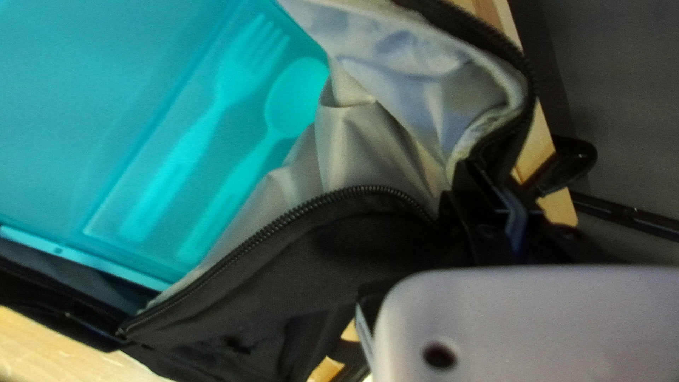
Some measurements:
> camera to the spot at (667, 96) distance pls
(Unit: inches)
20.0 inches
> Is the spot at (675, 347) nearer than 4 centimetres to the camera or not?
no
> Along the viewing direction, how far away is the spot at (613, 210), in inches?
27.6 inches
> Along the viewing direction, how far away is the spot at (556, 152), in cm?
50.7 centimetres
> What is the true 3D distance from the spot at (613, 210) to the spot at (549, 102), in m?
0.251 metres
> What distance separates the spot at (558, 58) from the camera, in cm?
58.5 centimetres
